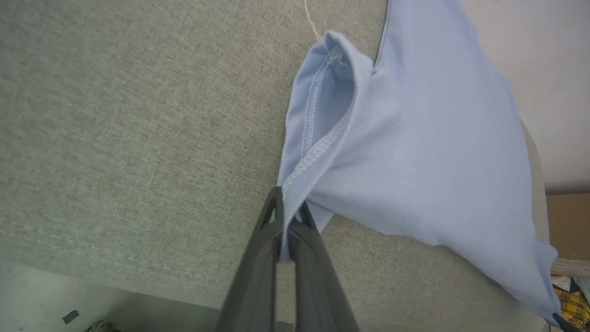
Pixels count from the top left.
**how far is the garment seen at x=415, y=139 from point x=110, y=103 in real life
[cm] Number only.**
22.4

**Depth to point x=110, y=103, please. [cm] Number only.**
11.2

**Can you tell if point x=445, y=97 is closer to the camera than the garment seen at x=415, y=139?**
nope

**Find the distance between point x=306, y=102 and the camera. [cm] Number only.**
14.4

